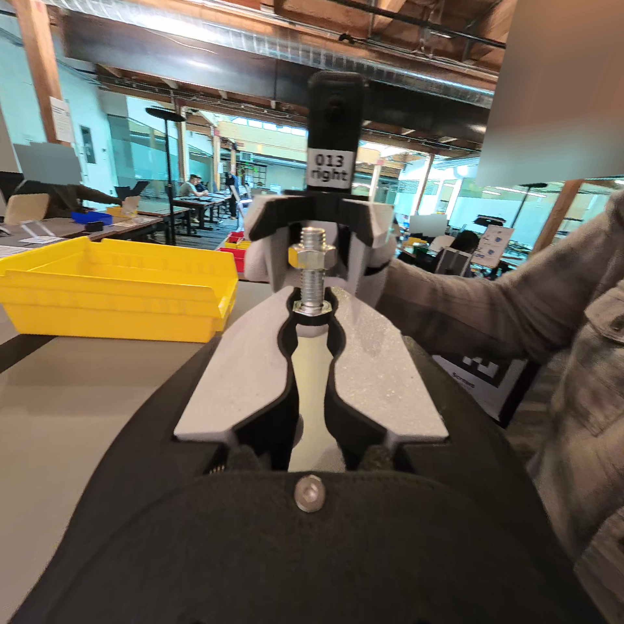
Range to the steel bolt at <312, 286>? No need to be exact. Approx. 10 centimetres
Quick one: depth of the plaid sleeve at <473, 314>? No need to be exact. Approx. 32 centimetres
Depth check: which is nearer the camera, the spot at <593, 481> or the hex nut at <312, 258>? The hex nut at <312, 258>
